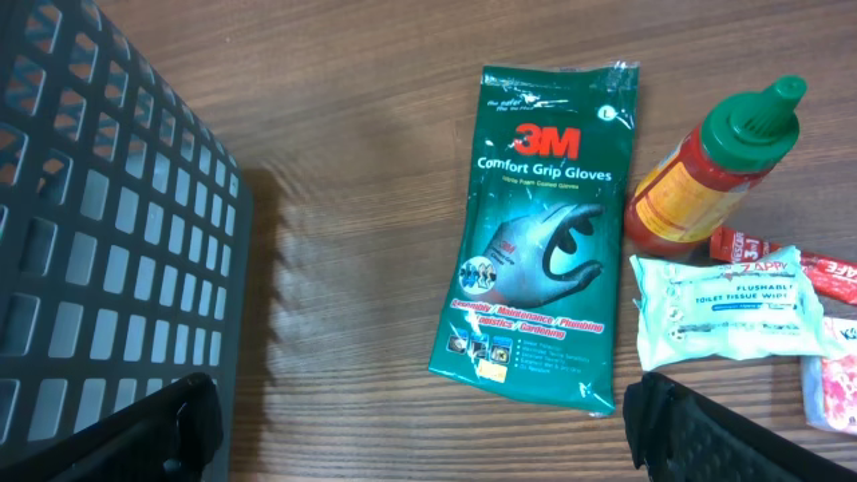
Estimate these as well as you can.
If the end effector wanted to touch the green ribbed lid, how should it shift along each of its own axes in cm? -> right by 15.8 centimetres, up by 3.0 centimetres and forward by 14.3 centimetres
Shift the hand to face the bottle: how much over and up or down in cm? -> right by 15.1 centimetres and up by 1.8 centimetres
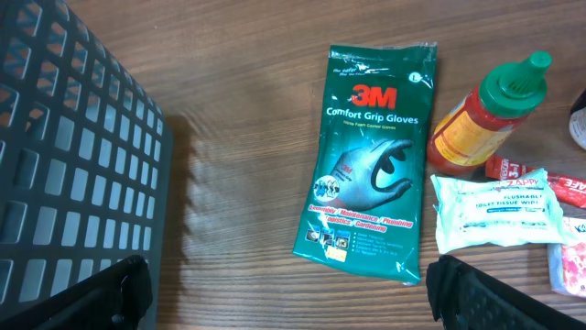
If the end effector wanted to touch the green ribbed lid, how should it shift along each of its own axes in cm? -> right by 15.8 centimetres, up by 3.0 centimetres and forward by 14.3 centimetres
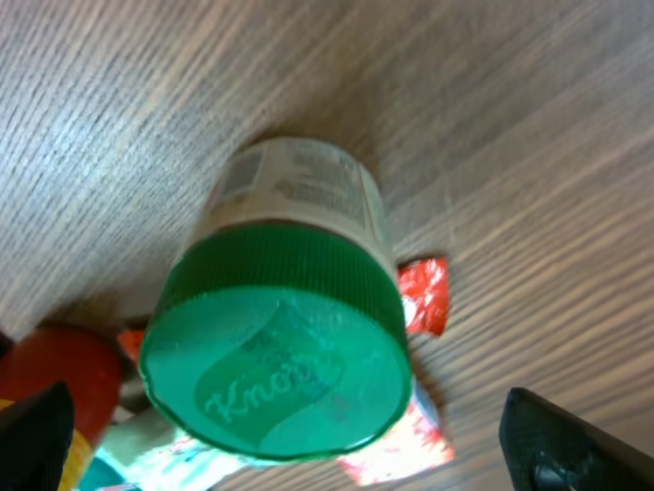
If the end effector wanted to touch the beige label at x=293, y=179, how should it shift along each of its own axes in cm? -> right by 0.2 centimetres, up by 3.7 centimetres and forward by 4.6 centimetres
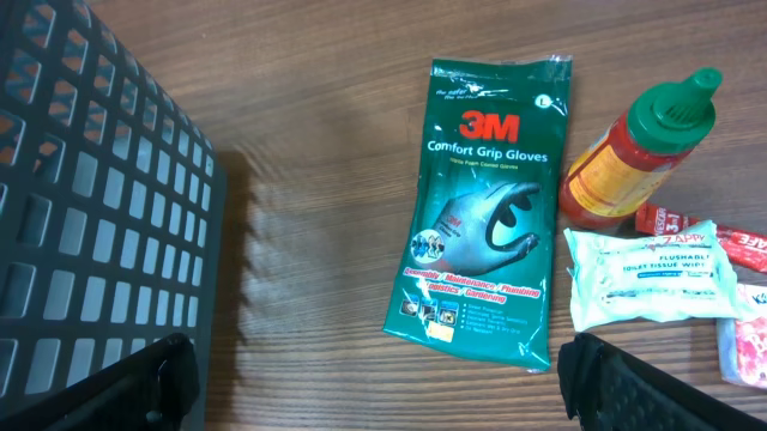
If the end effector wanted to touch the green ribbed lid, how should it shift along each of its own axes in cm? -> right by 15.7 centimetres, up by 3.0 centimetres and forward by 14.3 centimetres
